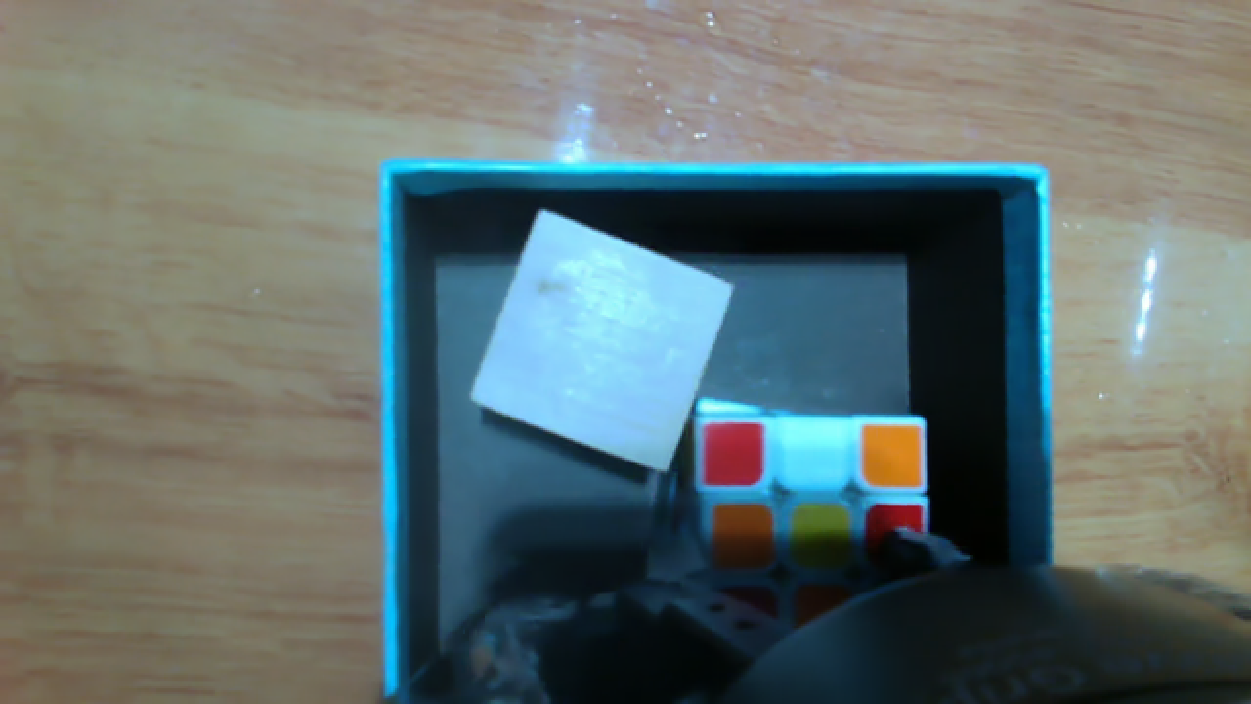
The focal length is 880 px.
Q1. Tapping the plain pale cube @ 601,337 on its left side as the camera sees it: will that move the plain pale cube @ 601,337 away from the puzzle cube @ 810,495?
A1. no

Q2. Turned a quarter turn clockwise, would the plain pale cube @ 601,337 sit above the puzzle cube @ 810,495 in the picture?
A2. yes

